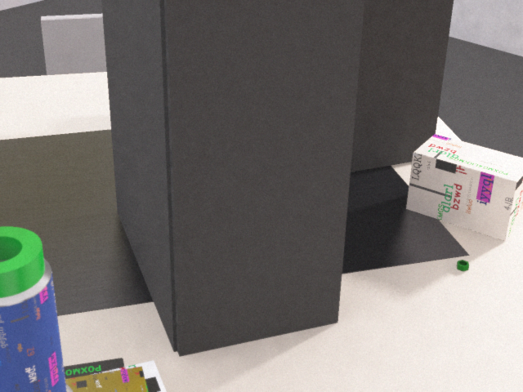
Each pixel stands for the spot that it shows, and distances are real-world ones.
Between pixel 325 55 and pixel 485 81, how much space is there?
11.059 feet

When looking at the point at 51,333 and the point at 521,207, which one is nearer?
the point at 51,333

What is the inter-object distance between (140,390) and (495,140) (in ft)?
9.45

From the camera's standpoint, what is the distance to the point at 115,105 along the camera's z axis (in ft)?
3.06

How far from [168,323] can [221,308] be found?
0.194 feet

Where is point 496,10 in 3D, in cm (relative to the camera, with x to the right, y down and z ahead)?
(117.8, -93.2, 421.3)

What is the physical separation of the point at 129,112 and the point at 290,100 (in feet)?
0.68

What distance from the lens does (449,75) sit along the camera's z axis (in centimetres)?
396.0

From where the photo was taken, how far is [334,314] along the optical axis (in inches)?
33.79

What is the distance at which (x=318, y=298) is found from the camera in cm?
84.0

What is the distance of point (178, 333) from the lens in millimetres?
801

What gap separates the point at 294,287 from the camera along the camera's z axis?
32.36 inches

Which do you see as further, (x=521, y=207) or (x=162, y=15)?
(x=521, y=207)

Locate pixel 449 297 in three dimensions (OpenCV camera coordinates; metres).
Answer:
(0.203, 0.110, 0.908)

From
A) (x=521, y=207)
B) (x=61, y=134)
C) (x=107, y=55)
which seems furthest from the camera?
(x=61, y=134)

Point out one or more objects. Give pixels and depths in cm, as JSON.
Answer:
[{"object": "box", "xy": [467, 186], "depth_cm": 100.5}]

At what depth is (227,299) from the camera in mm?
801

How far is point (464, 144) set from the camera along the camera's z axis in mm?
1048
